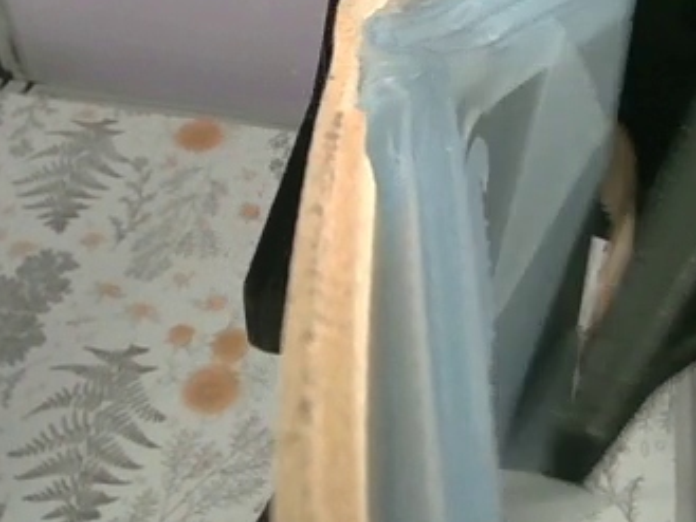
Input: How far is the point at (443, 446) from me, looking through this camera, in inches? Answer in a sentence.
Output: The camera sees the point at (443, 446) at a depth of 2.4 inches.
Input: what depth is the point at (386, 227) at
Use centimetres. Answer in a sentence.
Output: Along the camera's viewing axis, the point at (386, 227) is 6.5 centimetres out.
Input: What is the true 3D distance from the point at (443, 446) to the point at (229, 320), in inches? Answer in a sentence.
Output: The distance separating the point at (443, 446) and the point at (229, 320) is roughly 25.5 inches.
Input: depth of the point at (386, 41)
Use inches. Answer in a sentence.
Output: Measured from the camera, the point at (386, 41) is 3.1 inches away.
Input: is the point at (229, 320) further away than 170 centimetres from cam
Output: No.
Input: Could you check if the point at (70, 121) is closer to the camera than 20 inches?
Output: No.
